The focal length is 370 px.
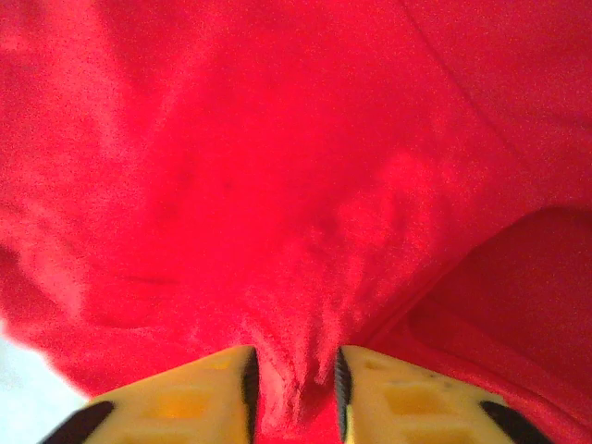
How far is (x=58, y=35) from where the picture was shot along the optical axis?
13.3 centimetres

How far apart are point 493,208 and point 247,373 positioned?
0.07m

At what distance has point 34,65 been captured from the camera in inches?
5.42

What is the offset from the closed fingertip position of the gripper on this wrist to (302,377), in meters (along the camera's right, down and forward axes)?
(0.001, 0.008, 0.011)

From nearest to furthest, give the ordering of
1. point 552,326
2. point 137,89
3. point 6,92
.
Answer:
point 552,326 < point 137,89 < point 6,92

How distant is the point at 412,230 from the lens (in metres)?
0.10

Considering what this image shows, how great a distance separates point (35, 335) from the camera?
0.15 metres

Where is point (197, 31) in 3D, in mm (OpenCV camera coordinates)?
(-31, -61, 114)

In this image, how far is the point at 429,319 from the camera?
0.330 feet

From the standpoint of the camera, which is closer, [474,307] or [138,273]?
[474,307]

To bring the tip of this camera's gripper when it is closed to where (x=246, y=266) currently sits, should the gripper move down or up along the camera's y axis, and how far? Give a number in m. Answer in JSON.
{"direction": "up", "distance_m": 0.022}

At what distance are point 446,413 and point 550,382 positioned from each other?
54mm

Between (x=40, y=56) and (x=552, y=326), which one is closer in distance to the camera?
(x=552, y=326)

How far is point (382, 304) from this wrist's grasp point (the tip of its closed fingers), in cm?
2.7

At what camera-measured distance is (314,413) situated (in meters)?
0.11

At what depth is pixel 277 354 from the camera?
0.356ft

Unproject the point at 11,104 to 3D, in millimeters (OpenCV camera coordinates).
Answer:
(-113, -48, 143)

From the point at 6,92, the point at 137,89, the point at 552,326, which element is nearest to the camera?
the point at 552,326

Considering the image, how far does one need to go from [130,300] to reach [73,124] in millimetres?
68

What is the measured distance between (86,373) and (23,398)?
0.05 meters

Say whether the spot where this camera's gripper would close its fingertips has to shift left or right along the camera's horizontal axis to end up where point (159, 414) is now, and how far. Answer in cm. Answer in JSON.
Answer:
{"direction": "left", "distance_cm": 2.4}

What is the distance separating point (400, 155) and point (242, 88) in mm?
51

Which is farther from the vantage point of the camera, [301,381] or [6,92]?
[6,92]

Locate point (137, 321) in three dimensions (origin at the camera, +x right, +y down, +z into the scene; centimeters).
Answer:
(-5.8, 3.5, 13.3)

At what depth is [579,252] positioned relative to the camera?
0.291 ft

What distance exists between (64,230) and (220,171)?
7.1 centimetres

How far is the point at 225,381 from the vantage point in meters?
0.07
